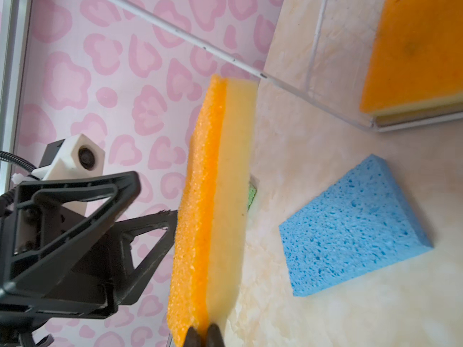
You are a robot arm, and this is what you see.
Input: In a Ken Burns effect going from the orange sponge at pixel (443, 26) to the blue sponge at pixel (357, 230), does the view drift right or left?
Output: left
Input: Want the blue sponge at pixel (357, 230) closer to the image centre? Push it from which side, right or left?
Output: right
